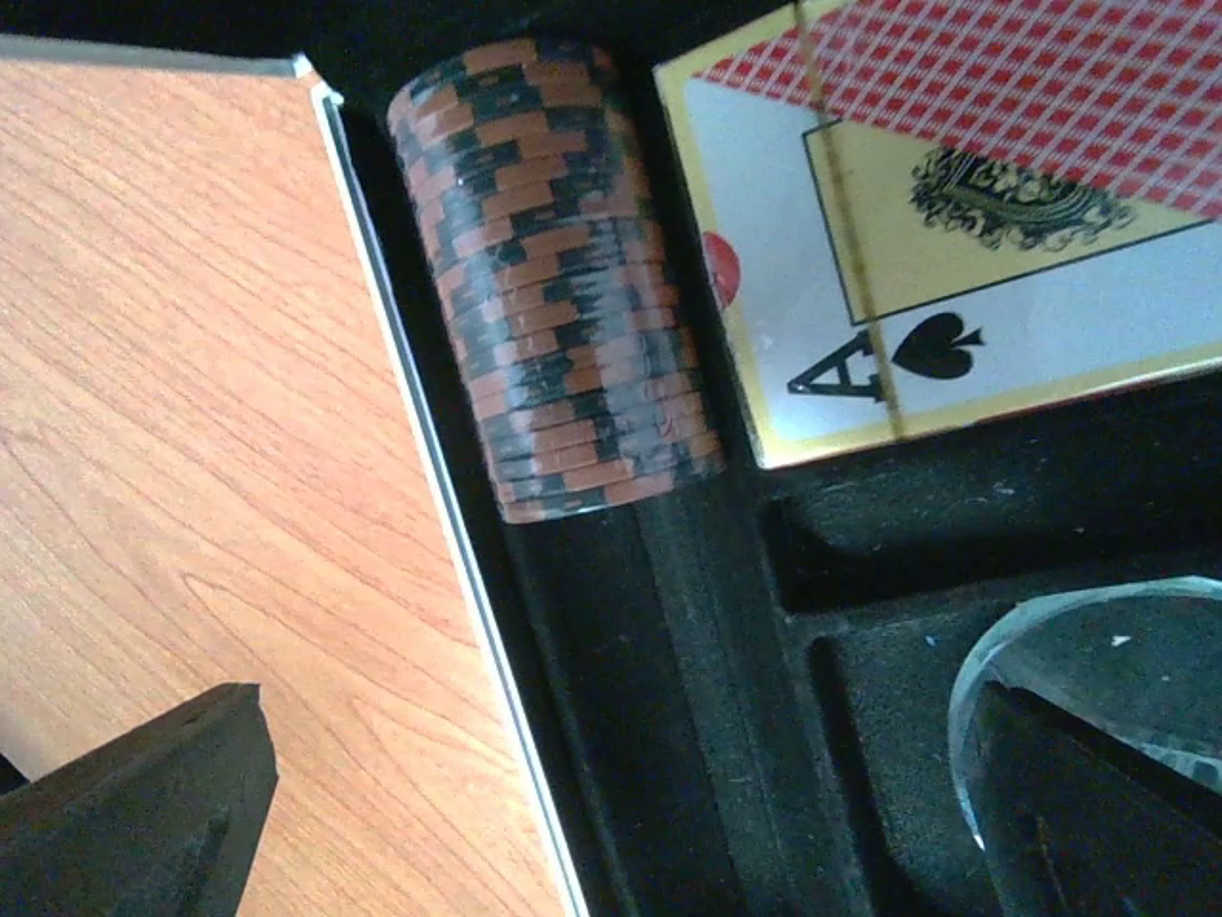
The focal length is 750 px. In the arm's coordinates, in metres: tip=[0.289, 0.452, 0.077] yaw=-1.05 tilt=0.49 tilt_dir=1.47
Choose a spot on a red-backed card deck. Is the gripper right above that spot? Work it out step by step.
Red-backed card deck: at (913, 287)
Spot straight below the gripper: (731, 592)
Offset right in the picture: about 0.029 m
Offset up in the picture: about 0.055 m
Picture right, in the arm's axes = (cos(yaw), sin(yaw)) = (cos(-1.05), sin(-1.05)) = (0.498, -0.867)
Picture up, in the arm's axes = (-sin(yaw), cos(yaw)) = (0.867, 0.498)
Move = offset right * picture right + offset up * picture up = 0.029 * (0.498, -0.867) + 0.055 * (0.867, 0.498) = (0.062, 0.002) m
Target = tip + move = (0.289, 0.452) + (0.062, 0.002) = (0.351, 0.454) m
Distance to move = sqrt(0.062^2 + 0.002^2) = 0.062 m
Lined up (within 0.02 m)? 0.062 >= 0.02, so no
